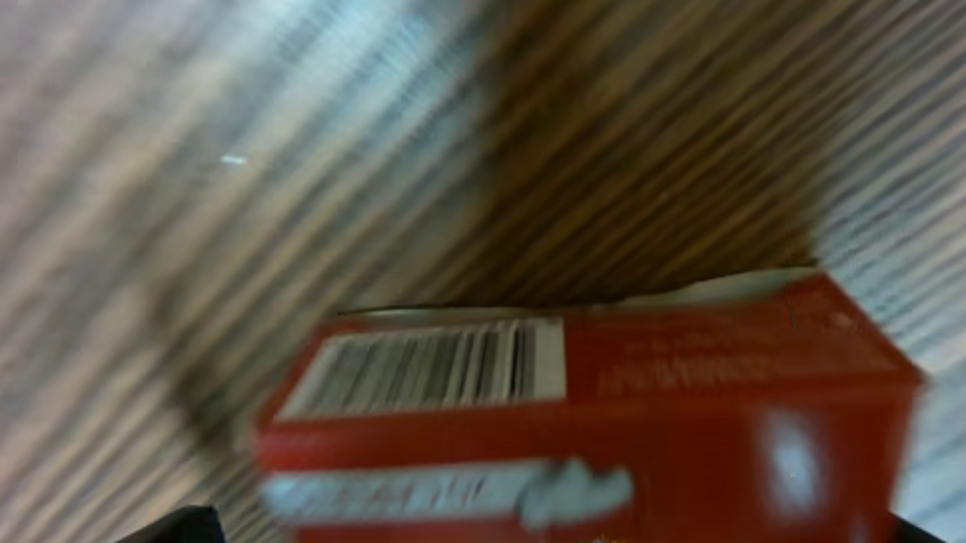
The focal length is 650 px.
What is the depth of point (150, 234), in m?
0.088
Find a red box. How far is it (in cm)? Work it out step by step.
Pixel: (579, 488)
Opposite edges: (264, 490), (898, 465)
Apparent span = √((898 − 264)² + (490 − 465)²) = 634 px
True span ≈ 6.7 cm
Depth = focal length × true span / apparent span = 650 × 6.7 / 634 = 6.9 cm
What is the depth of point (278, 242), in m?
0.088
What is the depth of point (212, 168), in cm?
8.3
